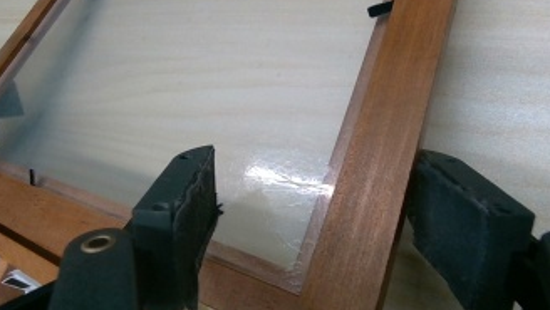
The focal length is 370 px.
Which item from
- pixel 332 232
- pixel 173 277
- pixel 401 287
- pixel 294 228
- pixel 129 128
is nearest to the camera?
pixel 173 277

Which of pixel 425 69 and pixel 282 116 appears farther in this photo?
pixel 282 116

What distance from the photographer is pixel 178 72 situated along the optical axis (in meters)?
0.199

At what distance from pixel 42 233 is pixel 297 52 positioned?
0.125m

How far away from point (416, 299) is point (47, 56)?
289 millimetres

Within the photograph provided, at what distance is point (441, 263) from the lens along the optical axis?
0.078 meters

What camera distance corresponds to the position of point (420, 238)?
8.6cm

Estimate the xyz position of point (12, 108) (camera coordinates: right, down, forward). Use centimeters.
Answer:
(-19.2, -3.4, 26.7)

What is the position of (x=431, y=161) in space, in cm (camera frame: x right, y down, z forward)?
(3.5, 0.1, 8.1)

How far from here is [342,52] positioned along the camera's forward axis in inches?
6.14

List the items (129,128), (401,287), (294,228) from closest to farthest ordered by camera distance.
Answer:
(401,287) < (294,228) < (129,128)

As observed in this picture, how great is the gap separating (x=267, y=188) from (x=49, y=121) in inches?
6.86

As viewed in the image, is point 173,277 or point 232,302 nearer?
point 173,277

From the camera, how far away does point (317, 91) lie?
0.511 feet

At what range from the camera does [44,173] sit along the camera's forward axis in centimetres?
22.6

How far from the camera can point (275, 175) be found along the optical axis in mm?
153

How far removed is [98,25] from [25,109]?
0.261ft

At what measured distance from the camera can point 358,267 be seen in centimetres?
8.4

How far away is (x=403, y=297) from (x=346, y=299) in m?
0.046

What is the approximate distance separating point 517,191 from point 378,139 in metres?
0.054

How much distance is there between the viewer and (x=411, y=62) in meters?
0.097

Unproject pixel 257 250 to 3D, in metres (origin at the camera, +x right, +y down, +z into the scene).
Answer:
(-0.007, 0.038, 0.146)
